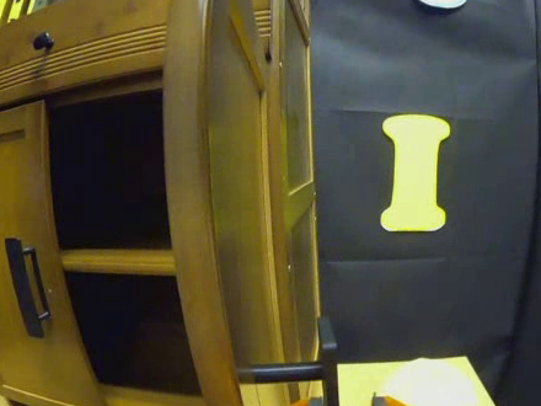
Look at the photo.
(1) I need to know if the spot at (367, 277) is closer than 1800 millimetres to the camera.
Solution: Yes
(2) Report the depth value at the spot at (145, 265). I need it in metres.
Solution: I'd estimate 0.45 metres.
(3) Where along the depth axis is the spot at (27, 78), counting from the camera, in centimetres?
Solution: The spot at (27, 78) sits about 40 centimetres away.
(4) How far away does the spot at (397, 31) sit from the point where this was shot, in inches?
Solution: About 34 inches.
